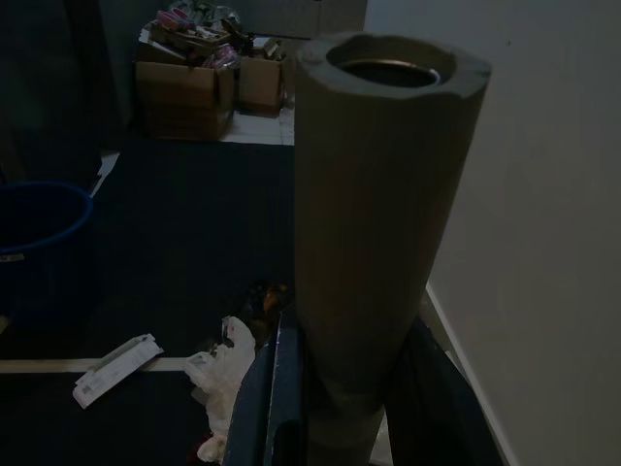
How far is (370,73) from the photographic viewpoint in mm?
67

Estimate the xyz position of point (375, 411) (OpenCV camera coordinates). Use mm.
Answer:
(15, 41, 89)

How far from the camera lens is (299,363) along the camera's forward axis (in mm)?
71

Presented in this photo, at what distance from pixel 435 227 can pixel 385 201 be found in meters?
0.01

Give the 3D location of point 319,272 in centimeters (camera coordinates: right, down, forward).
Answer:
(0.1, 0.7, 6.4)

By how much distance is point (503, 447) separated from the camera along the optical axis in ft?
2.08

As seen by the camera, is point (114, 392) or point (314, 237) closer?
point (314, 237)

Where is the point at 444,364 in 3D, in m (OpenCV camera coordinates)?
(0.025, 0.025, 0.072)

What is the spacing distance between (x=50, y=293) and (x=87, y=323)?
0.11 metres

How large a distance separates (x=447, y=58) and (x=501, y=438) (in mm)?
746

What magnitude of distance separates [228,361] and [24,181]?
65.1 cm

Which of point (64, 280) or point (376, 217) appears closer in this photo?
point (376, 217)

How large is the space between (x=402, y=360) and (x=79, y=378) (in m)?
0.86

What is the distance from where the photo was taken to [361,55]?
0.222 ft

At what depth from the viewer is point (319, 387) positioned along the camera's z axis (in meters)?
0.08

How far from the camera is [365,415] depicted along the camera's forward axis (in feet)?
0.29

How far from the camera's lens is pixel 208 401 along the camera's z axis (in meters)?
0.72

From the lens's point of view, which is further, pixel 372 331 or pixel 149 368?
pixel 149 368

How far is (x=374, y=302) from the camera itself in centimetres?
6.5

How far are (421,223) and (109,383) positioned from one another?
83.2 centimetres

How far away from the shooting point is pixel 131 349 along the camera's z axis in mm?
796
